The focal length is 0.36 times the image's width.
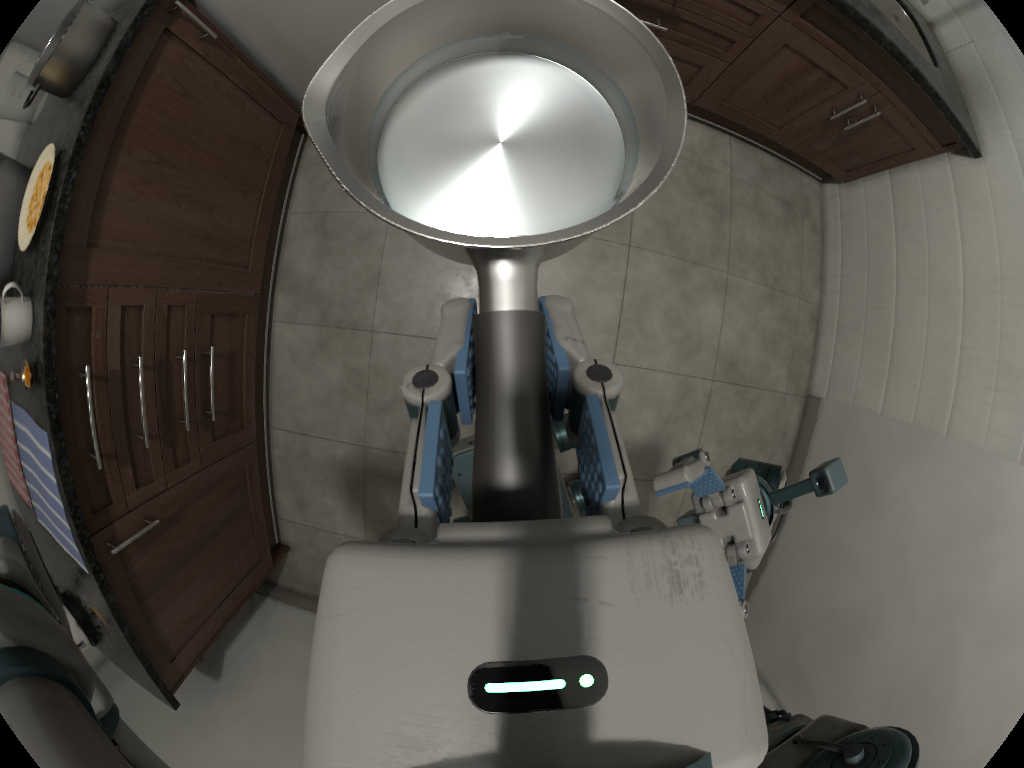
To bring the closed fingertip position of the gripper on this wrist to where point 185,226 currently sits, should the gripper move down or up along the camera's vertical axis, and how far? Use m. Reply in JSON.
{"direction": "up", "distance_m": 0.361}

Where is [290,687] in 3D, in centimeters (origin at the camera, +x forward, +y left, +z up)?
(81.6, 79.1, -108.4)

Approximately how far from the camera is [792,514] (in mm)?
1187

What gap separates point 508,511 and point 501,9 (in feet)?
0.702

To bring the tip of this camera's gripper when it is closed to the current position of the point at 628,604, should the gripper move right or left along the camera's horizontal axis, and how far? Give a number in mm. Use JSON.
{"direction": "right", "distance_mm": 18}

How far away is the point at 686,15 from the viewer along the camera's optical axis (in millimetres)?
502

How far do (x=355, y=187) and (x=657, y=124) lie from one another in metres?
0.119

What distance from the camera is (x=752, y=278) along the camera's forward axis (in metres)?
1.140

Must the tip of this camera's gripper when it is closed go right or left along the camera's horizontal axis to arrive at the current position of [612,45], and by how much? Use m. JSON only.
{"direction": "right", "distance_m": 0.046}

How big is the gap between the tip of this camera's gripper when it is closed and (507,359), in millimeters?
24

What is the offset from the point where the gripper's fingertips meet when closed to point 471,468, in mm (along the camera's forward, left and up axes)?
(668, 90, -204)

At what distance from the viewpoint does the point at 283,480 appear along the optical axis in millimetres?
1215

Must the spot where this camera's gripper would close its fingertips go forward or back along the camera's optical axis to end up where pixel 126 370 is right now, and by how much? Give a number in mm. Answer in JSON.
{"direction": "forward", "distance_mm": 334}

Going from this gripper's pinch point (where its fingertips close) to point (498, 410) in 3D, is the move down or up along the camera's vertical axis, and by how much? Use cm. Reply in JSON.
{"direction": "down", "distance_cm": 2.3}

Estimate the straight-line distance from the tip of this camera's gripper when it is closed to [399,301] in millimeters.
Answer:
1082

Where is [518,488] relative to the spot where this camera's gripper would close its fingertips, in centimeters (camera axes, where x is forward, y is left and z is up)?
(-2.8, -0.3, -4.6)

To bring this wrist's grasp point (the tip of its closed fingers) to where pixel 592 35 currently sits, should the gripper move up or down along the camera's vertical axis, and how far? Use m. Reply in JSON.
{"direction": "up", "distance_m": 0.146}

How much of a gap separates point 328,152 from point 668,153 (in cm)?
12.0

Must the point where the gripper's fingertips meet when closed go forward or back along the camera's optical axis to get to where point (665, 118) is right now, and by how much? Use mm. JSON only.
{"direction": "back", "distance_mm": 28}

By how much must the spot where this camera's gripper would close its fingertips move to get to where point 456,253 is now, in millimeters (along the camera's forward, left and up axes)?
(7, 22, 39)
